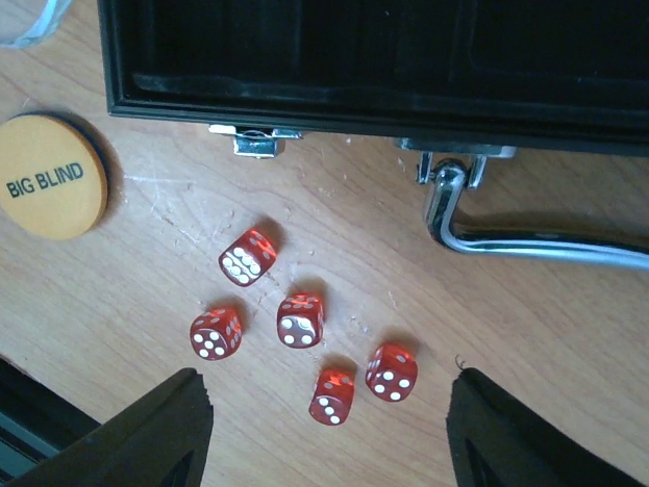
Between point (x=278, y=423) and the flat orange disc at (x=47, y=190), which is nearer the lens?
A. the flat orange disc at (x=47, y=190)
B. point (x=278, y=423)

A

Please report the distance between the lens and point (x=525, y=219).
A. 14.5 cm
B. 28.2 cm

A

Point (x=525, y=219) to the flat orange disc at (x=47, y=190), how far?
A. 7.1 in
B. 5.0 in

A

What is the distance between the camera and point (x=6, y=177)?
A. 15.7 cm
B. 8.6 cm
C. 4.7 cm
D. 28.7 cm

A

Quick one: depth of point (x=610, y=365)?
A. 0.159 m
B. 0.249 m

A

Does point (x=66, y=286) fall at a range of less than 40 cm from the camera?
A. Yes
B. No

A

